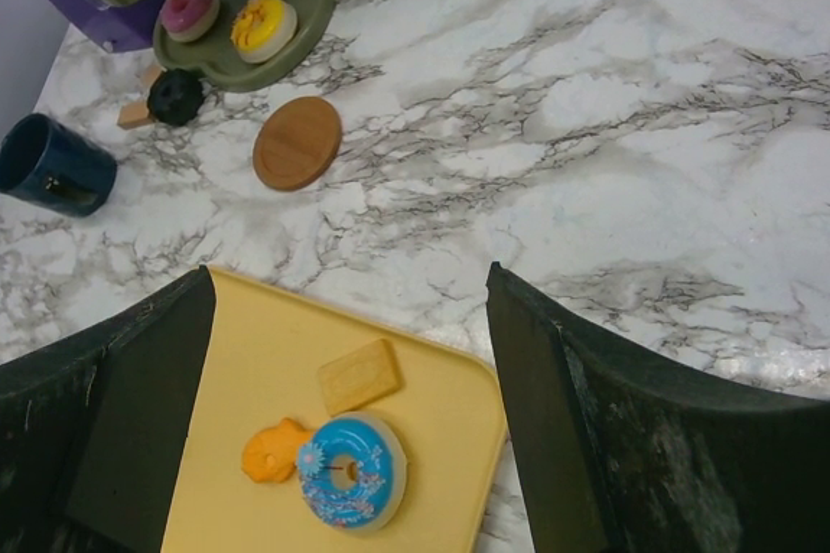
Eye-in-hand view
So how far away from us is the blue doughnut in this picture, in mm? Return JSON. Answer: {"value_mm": 345}
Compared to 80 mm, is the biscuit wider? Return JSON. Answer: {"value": false}
